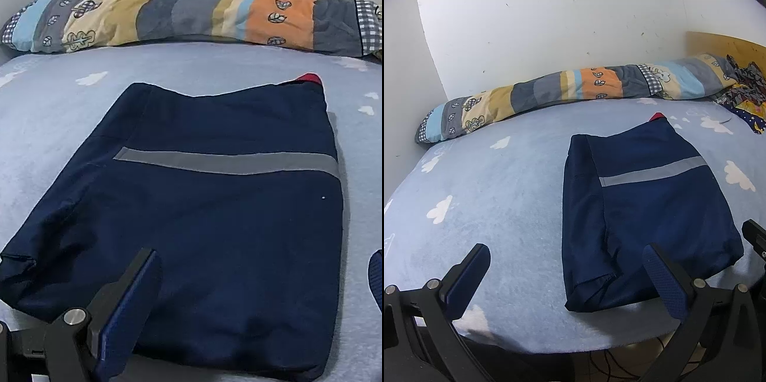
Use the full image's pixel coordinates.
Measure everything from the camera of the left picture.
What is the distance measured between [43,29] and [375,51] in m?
1.00

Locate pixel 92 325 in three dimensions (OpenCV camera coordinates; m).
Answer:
(-0.028, 0.036, 0.077)

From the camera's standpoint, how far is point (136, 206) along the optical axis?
27.8 cm

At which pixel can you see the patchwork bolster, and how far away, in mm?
[257,27], 690 mm

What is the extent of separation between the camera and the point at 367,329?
191mm

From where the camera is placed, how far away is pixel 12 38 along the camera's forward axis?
2.958 ft

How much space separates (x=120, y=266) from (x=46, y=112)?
424mm

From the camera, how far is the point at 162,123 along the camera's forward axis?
0.35 metres

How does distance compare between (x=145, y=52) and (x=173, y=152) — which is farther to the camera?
(x=145, y=52)

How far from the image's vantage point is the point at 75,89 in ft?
2.01

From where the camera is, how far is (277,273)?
0.690 ft

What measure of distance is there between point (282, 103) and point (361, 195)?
14.3 cm

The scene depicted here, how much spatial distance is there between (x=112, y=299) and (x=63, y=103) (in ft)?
1.83

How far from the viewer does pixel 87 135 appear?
450 millimetres

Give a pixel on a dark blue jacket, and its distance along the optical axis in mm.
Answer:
(200, 216), 254 mm

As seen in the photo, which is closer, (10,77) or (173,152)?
(173,152)

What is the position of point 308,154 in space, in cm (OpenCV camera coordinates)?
(11.1, -3.5, 28.0)

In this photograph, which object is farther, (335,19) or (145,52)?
(145,52)

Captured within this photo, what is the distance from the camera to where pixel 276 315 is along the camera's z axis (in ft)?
0.62
